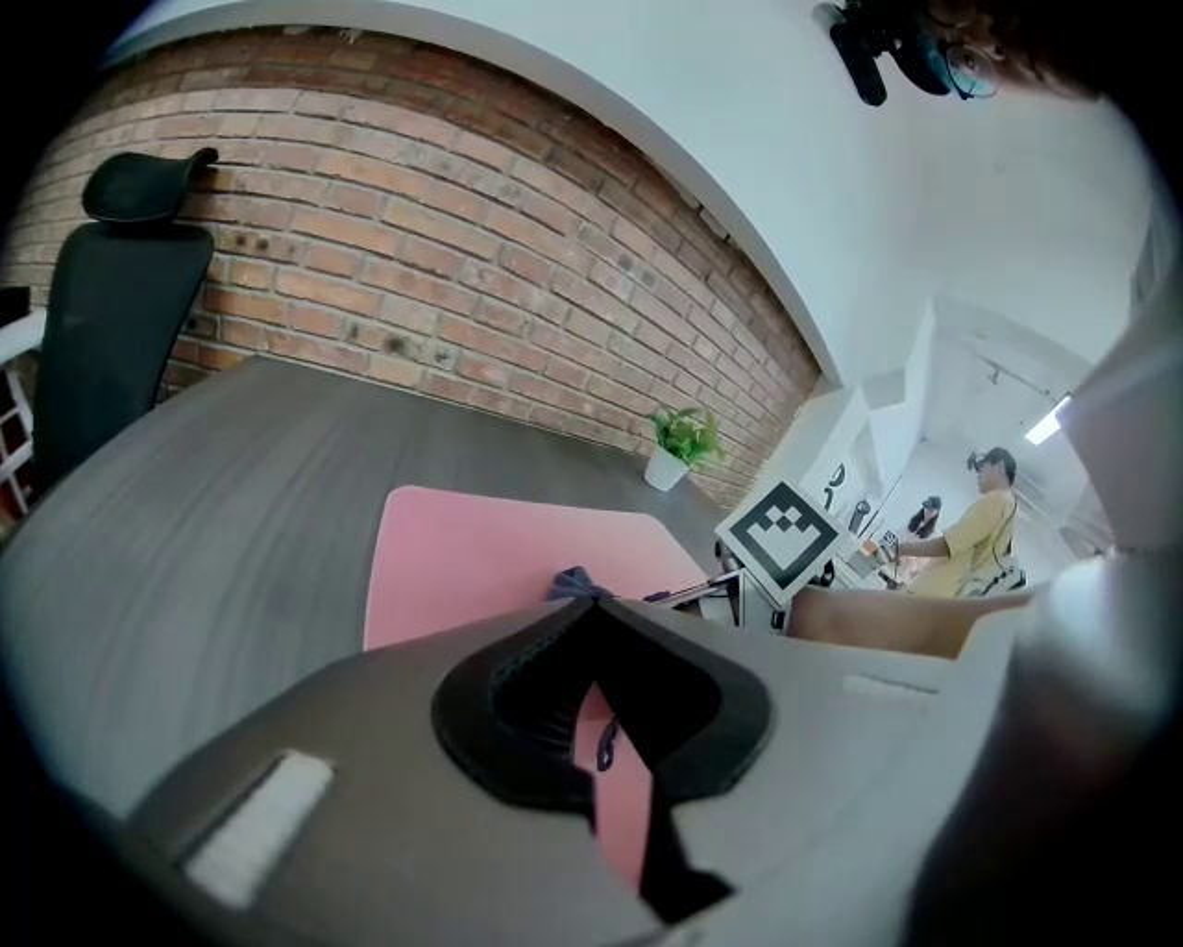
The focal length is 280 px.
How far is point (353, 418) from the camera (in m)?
0.341
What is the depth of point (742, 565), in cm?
16.1
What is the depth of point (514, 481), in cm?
41.9
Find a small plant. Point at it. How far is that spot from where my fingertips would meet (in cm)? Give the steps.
Where the fingertips would meet: pixel (614, 592), depth: about 11.0 cm
Small plant: pixel (692, 439), depth: about 66.5 cm
Ahead = object depth - fingertip depth = 66.5 - 11.0 = 55.5 cm
Right of the fingertips: about 23.2 cm
Down from the fingertips: about -11.7 cm
Straight-line distance = sqrt(ahead^2 + right^2 + down^2) = sqrt(55.5^2 + 23.2^2 + (-11.7)^2) = 61.3 cm
